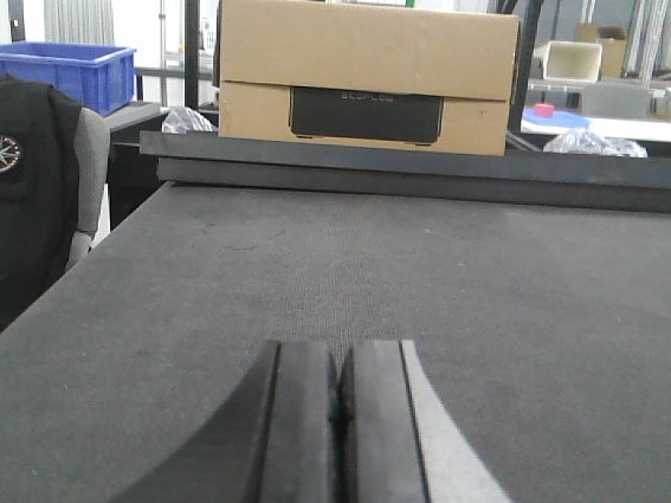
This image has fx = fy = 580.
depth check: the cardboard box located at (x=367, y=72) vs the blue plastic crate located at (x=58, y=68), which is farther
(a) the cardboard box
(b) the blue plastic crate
(b)

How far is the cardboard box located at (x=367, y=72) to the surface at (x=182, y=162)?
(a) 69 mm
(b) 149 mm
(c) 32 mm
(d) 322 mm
(d)

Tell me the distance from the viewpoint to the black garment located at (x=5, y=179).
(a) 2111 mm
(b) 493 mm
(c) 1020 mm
(c)

